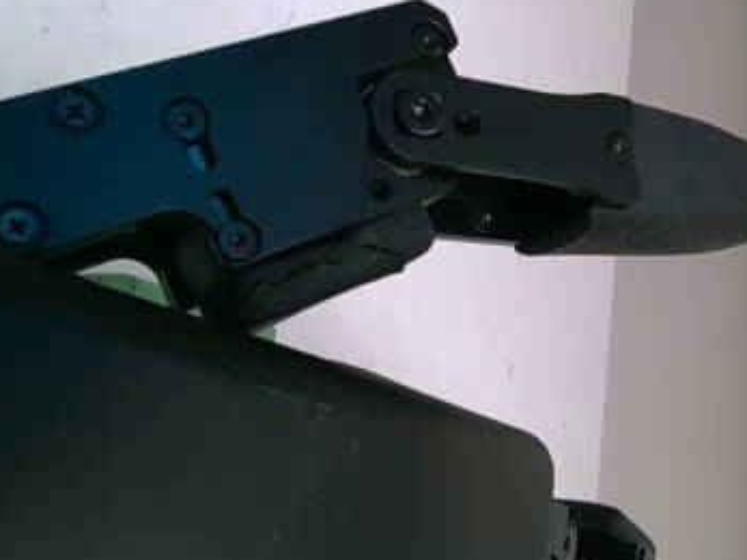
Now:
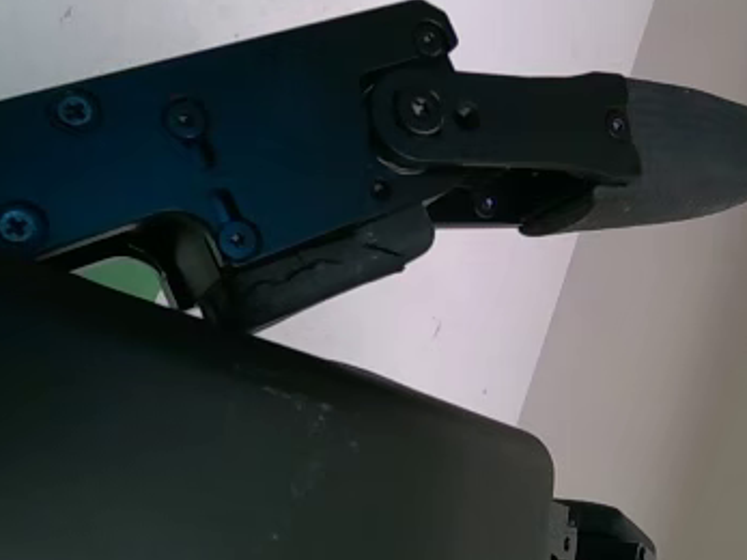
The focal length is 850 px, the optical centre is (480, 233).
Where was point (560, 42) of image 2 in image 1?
[555, 58]
